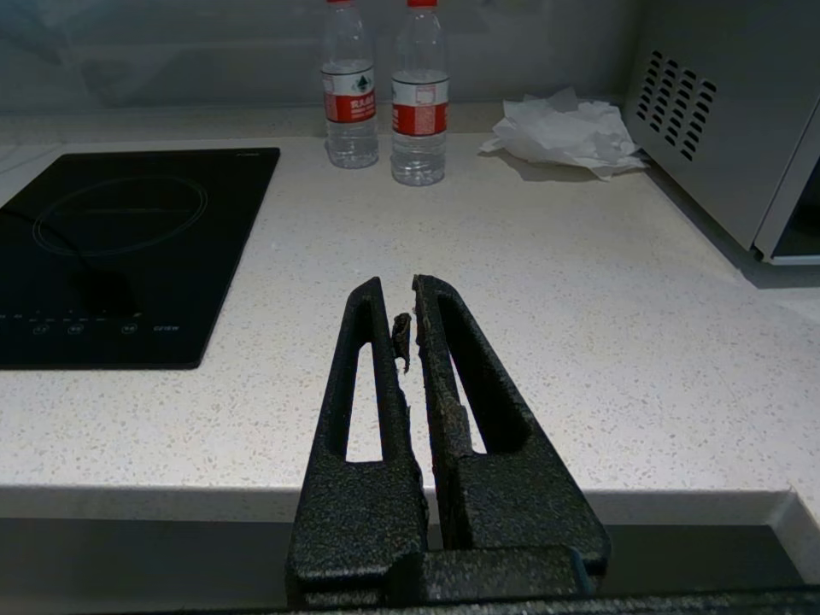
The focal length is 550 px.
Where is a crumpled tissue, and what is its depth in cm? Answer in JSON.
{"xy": [564, 130], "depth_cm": 66.3}
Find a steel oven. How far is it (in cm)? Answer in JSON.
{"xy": [756, 120], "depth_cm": 45.5}
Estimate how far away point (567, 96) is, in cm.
72.0
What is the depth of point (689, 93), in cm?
54.6
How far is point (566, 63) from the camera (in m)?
0.72
